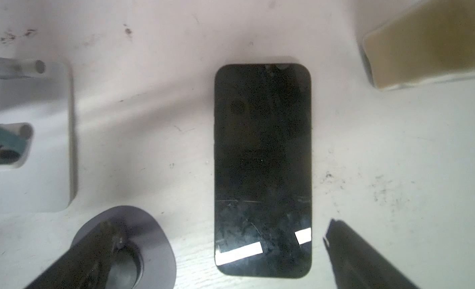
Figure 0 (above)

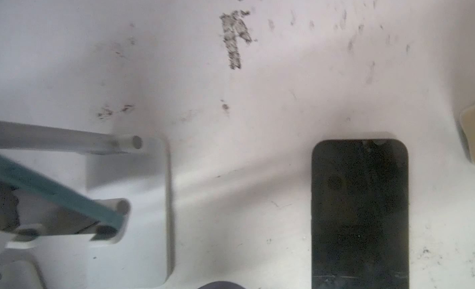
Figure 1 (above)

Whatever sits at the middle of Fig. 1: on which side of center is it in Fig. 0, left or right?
left
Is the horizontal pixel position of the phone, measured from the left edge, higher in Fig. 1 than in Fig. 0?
yes
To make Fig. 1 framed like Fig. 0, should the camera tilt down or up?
down
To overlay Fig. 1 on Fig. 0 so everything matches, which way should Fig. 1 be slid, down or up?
up
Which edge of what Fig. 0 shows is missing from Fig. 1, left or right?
right
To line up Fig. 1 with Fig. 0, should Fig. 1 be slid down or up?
up
